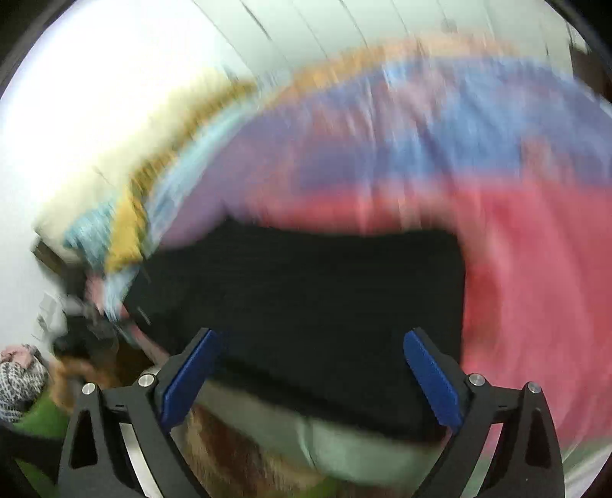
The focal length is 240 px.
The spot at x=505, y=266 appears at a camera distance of 13.9 centimetres.
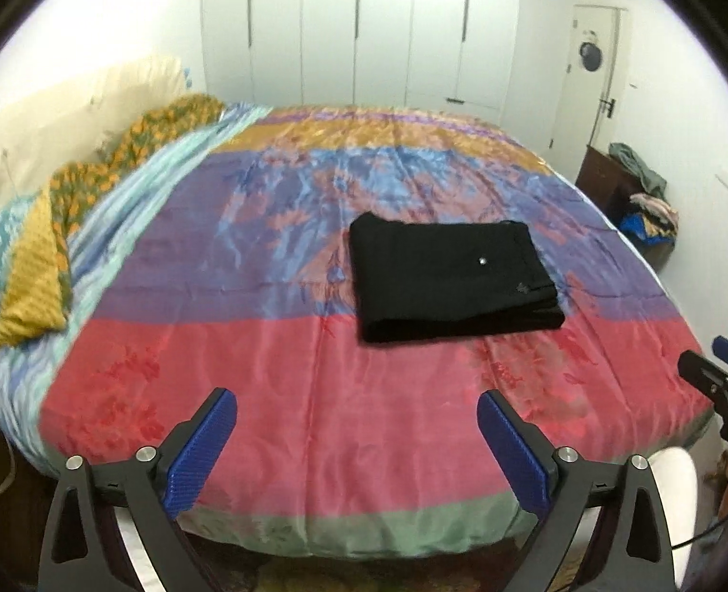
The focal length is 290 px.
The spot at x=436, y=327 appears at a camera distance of 34.9 centimetres.
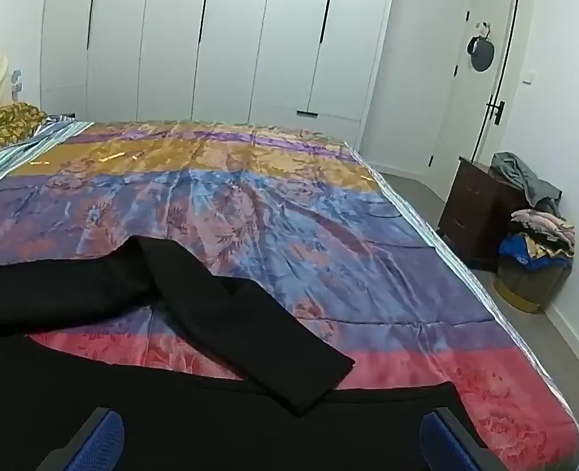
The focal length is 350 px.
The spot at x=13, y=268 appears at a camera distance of 51.3 centimetres.
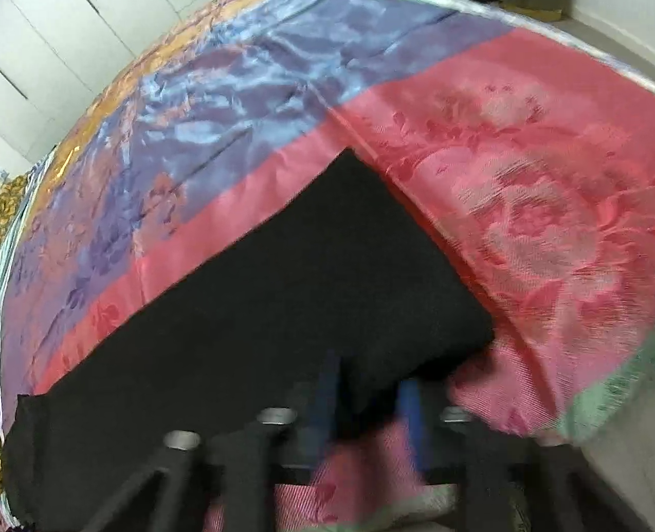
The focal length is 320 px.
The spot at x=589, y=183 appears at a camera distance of 11.3 centimetres.
